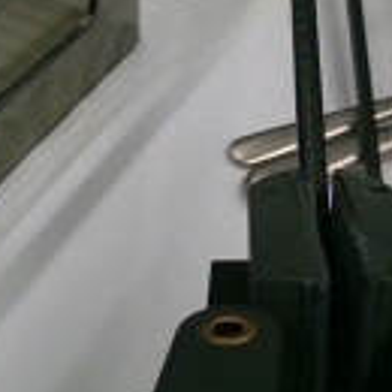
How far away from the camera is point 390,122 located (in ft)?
0.808

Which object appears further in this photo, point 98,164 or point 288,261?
point 98,164

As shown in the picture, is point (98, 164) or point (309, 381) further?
point (98, 164)

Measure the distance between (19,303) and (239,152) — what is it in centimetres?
8.8

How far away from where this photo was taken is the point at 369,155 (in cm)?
22.9

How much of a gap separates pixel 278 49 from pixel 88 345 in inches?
5.73

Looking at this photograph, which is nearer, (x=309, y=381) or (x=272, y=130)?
(x=309, y=381)

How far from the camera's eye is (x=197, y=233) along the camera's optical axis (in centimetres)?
21.2

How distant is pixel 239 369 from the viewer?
64mm

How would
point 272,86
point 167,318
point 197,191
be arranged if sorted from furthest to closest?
1. point 272,86
2. point 197,191
3. point 167,318

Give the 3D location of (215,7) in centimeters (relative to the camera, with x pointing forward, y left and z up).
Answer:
(28.4, -0.9, 8.2)

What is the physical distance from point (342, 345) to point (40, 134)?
0.166m

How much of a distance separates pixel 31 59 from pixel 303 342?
0.670ft

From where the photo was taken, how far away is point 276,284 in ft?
0.248

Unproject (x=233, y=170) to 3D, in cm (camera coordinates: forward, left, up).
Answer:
(23.0, -1.4, 0.9)

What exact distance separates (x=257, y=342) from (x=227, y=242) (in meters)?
0.143

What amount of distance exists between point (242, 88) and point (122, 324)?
0.107 meters

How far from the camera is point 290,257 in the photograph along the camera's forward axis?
80 mm

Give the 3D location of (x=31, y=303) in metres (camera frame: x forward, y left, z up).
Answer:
(0.196, 0.047, -0.031)

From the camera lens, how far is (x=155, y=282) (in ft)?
0.661

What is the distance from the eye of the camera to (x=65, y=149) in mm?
232

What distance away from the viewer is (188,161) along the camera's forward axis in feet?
0.758

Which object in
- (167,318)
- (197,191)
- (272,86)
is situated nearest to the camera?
(167,318)
